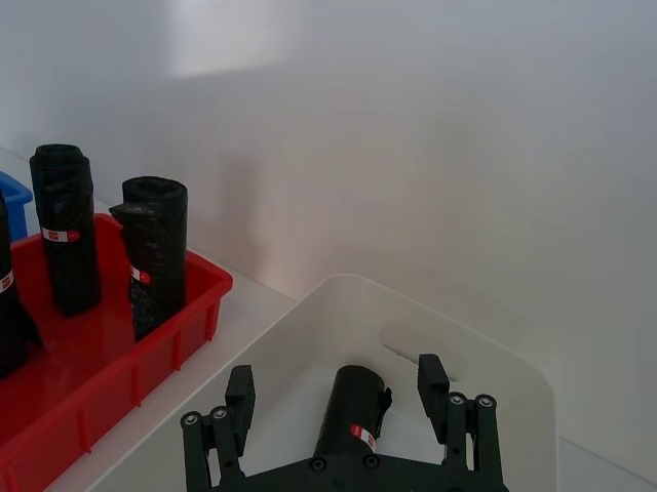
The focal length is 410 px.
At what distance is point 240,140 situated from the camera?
443 mm

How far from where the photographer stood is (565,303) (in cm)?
35.4

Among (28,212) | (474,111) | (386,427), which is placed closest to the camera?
(474,111)

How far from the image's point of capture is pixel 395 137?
0.367m

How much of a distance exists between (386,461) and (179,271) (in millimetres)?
269

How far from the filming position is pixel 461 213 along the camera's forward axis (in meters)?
0.366

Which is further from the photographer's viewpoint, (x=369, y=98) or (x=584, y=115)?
(x=369, y=98)

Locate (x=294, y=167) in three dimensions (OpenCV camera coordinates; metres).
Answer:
(-0.034, -0.083, 0.427)

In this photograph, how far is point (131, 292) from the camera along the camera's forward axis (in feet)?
1.125

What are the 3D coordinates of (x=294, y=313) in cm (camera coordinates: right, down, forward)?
(-2.4, 5.0, 30.6)

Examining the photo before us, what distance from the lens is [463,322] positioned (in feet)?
1.326

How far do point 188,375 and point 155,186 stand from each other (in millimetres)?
173

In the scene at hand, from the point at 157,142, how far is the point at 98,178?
0.462 ft

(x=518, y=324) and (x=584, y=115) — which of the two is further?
(x=518, y=324)

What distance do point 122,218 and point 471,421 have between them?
0.268 metres

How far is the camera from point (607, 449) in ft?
1.276

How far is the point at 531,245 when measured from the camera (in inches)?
13.75

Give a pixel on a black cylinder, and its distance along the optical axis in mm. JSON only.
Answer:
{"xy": [355, 411], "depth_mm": 325}
